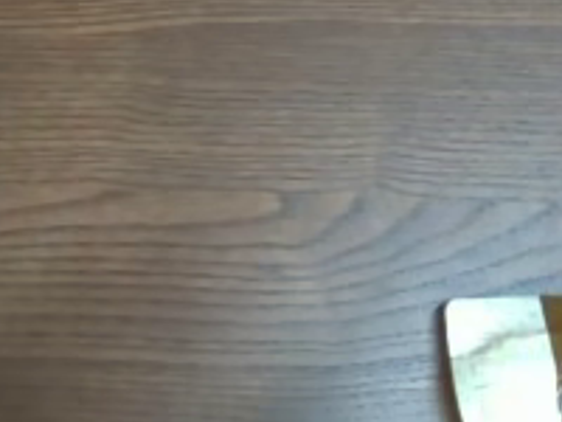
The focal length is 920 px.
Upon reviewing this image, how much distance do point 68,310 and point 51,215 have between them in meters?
0.047

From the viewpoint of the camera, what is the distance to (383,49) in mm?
457

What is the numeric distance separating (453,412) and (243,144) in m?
0.161

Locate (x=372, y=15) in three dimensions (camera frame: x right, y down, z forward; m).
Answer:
(0.045, -0.097, 0.460)

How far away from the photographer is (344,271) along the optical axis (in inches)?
17.04

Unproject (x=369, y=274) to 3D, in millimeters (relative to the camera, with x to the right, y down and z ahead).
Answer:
(41, 30, 432)

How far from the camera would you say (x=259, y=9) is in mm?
461

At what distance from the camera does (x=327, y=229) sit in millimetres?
437

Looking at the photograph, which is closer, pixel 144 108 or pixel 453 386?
pixel 453 386

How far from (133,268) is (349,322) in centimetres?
10.5

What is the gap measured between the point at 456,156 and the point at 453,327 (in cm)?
8.5

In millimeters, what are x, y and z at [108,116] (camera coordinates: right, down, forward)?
(-85, -46, 448)

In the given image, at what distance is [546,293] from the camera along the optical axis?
431 mm

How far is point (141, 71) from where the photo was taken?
0.453 m

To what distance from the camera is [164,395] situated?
42.0cm

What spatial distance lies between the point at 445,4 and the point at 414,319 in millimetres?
159

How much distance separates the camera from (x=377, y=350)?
1.394 feet

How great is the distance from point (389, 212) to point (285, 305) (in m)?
0.067

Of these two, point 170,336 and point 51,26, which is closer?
point 170,336

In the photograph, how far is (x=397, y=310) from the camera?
1.407 ft
